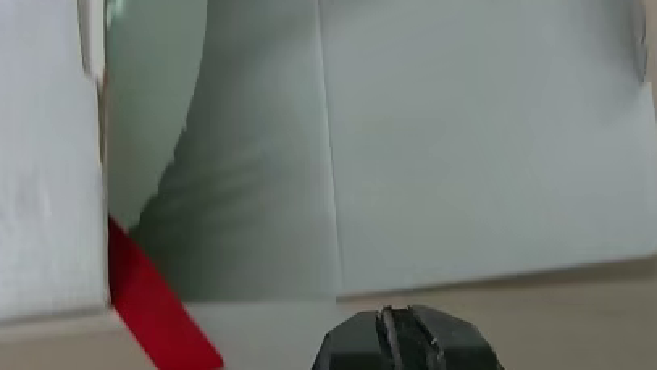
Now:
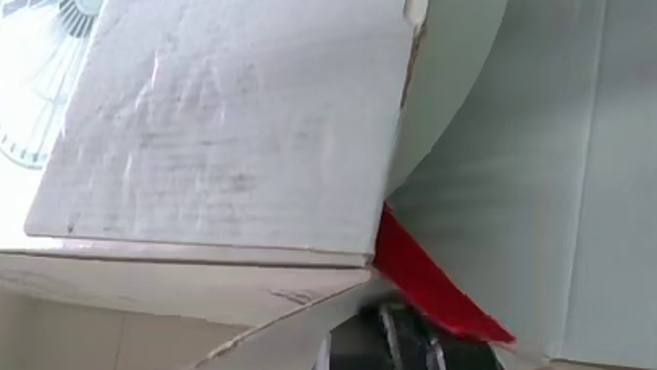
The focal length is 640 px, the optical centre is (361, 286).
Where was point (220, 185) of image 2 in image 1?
out of view
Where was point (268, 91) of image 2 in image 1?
out of view
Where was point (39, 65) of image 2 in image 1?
out of view
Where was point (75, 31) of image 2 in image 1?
out of view
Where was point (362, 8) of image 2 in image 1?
[43, 61]
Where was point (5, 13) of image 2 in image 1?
out of view
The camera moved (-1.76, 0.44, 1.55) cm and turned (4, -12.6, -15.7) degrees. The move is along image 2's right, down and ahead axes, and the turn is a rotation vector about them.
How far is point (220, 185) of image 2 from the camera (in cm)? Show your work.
In image 1: out of view, so can't triangulate
Depth by eye: about 10.3 cm
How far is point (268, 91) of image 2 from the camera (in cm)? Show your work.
In image 1: out of view, so can't triangulate
Depth by eye: about 10.6 cm
